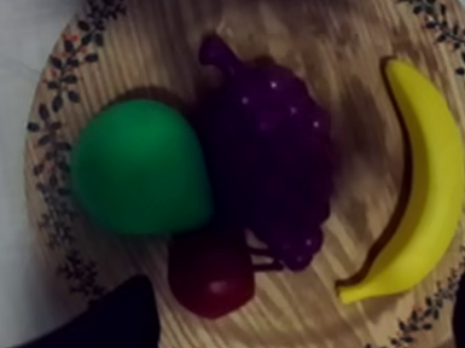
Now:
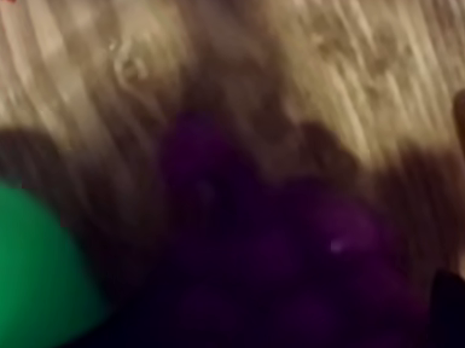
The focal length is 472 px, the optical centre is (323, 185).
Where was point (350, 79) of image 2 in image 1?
[328, 47]
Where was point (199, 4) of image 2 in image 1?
[259, 6]
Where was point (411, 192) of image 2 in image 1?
[358, 105]
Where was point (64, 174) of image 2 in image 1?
[184, 80]
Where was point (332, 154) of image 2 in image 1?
[318, 82]
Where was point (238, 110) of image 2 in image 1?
[275, 57]
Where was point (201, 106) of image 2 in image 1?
[257, 54]
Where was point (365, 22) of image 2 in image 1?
[335, 20]
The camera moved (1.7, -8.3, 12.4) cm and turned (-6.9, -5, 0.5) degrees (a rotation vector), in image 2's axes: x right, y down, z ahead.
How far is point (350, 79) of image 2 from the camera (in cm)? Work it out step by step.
In image 1: (328, 47)
Lens distortion: too large to triangulate
Estimated depth: about 12.9 cm
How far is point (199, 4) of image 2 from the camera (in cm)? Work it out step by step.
In image 1: (259, 6)
Lens distortion: too large to triangulate
Estimated depth: about 11.5 cm
